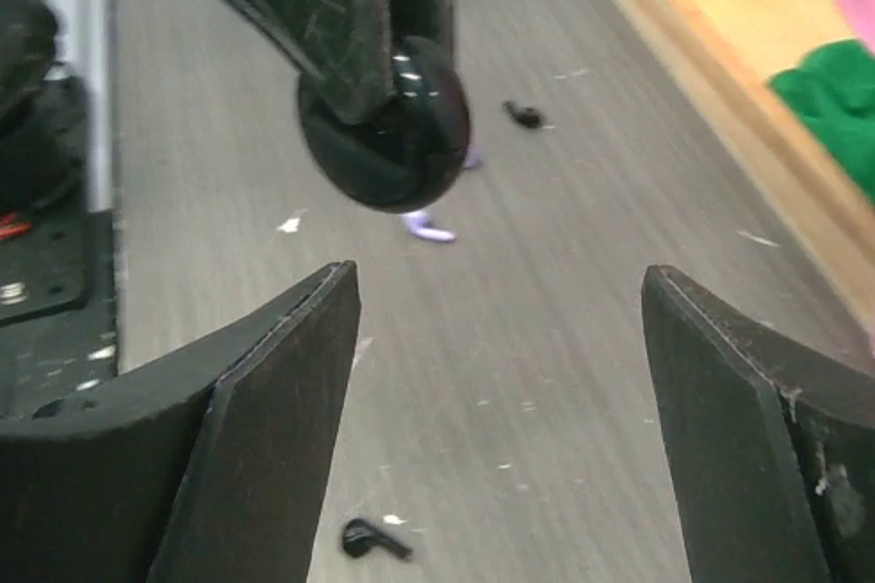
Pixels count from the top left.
Is the tiny black earbud @ <362, 535> sitting left or right of the fingertips?
Left.
